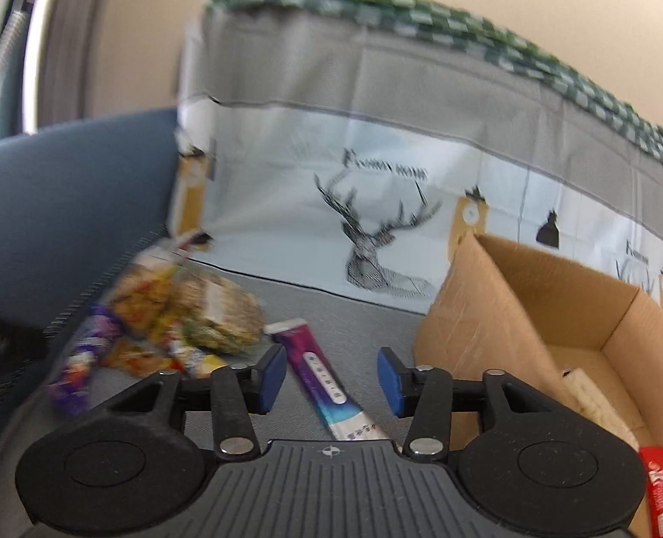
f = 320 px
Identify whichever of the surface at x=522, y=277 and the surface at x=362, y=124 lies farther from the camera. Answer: The surface at x=362, y=124
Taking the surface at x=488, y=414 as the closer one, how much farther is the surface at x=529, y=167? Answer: 38.4cm
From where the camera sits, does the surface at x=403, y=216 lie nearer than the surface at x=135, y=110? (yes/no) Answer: Yes
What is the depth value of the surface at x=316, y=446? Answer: 5.7cm
